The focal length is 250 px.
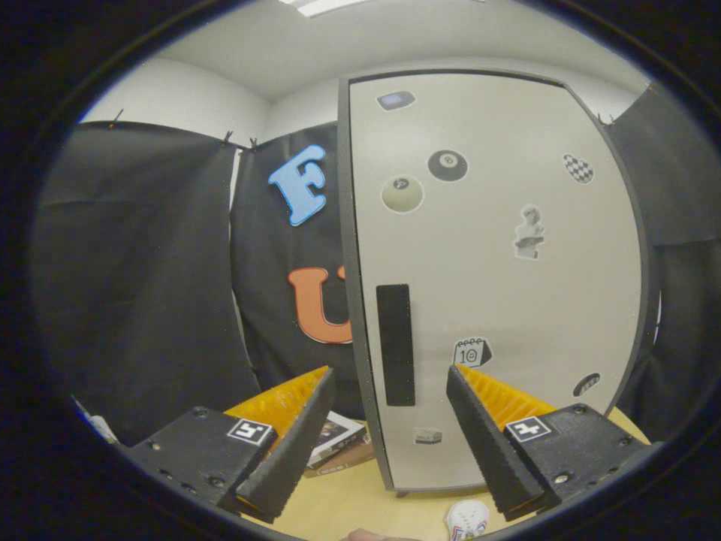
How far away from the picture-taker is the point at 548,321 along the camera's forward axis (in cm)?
19.5

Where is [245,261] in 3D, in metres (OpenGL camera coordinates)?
(-0.574, 0.053, -1.131)

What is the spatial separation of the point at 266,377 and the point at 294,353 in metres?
0.304

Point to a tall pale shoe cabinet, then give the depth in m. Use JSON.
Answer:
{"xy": [496, 285], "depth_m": 0.214}

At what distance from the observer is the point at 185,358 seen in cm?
85.7

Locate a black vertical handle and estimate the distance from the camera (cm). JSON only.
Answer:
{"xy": [396, 344], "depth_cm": 24.5}

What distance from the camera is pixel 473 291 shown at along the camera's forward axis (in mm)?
221

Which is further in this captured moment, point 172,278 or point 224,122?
point 224,122

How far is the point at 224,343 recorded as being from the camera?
3.467 ft

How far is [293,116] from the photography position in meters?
1.410

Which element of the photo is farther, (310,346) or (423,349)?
(310,346)

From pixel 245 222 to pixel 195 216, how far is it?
0.275m

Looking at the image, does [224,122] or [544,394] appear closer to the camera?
[544,394]

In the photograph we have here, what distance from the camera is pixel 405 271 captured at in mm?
242

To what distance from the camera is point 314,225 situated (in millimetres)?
963

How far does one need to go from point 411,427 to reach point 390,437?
0.118 feet

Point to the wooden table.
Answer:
(354, 500)

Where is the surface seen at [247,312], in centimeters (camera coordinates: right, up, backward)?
(-57.1, -23.6, -112.9)

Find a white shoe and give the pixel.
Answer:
(468, 518)

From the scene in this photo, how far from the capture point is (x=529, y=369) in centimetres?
20.0

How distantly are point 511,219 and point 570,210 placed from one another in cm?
7.7
